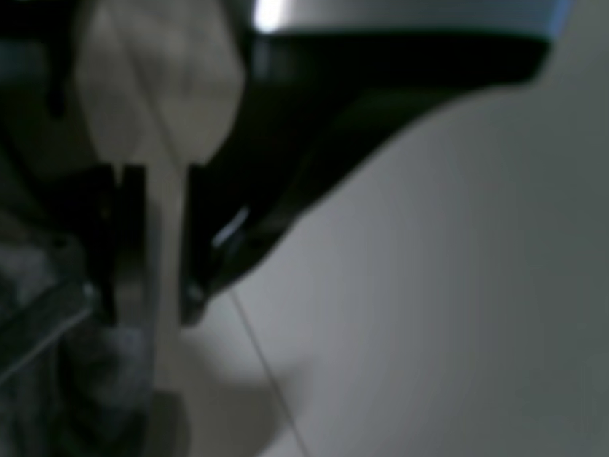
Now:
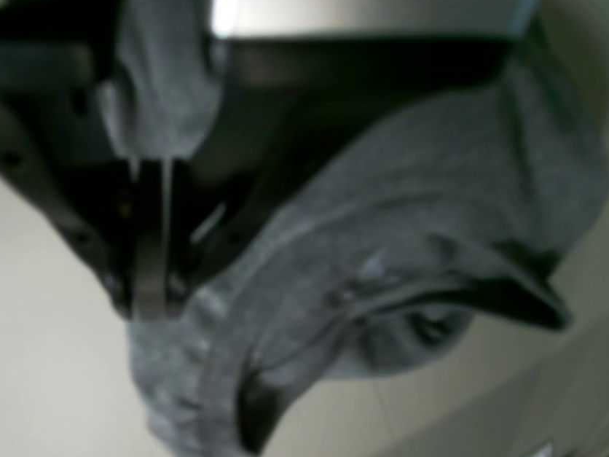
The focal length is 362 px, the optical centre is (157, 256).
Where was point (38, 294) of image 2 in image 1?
out of view
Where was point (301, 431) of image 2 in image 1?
out of view
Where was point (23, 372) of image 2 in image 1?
out of view
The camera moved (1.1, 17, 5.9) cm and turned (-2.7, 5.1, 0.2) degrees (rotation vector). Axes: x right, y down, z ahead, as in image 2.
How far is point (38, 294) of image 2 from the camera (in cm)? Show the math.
In image 1: out of view, so can't triangulate
Depth by eye ≈ 19.0 cm
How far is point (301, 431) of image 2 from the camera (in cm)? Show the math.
In image 1: out of view, so can't triangulate
Depth by eye ≈ 24.5 cm
